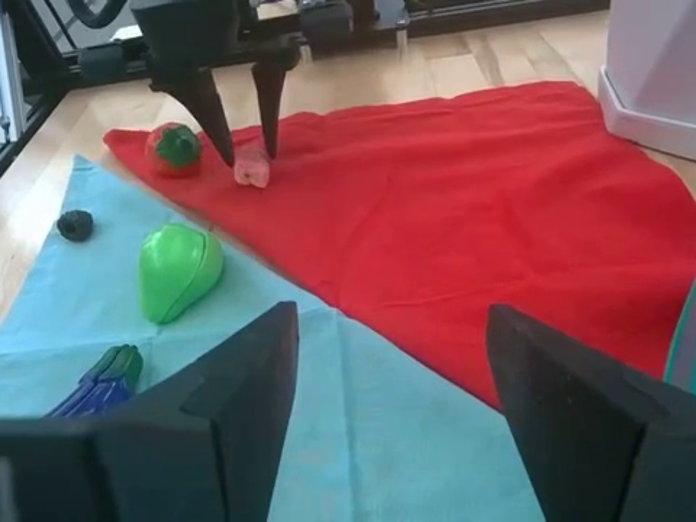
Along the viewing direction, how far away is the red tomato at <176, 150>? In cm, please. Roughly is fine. Its depth is about 38 cm.
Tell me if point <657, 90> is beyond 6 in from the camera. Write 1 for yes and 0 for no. 1
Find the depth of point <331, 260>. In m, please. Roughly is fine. 0.31 m.
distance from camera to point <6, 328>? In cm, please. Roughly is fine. Close to 31 cm.
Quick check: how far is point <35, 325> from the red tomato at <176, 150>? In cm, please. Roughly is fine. About 16 cm.
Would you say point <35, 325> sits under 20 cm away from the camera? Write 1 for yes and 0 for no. 0
